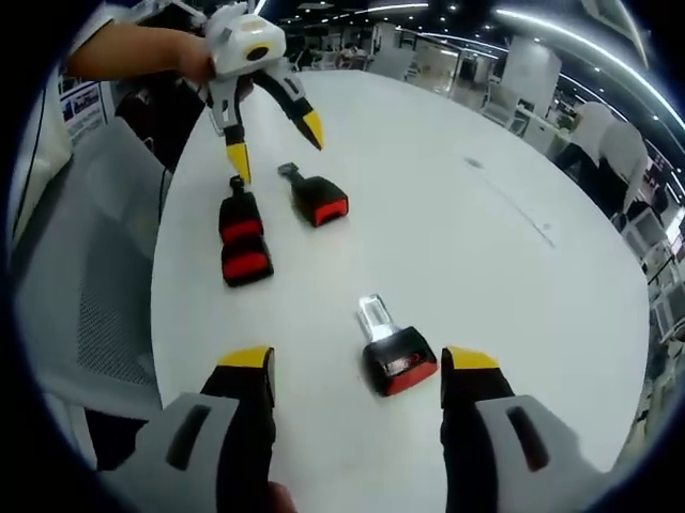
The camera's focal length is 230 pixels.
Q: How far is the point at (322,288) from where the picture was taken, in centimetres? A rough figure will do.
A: Approx. 23 centimetres
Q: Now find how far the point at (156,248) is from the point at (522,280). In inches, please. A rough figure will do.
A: Approx. 21 inches
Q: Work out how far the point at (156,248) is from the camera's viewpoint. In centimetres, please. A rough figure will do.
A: Approx. 24 centimetres
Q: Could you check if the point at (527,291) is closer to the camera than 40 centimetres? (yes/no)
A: Yes
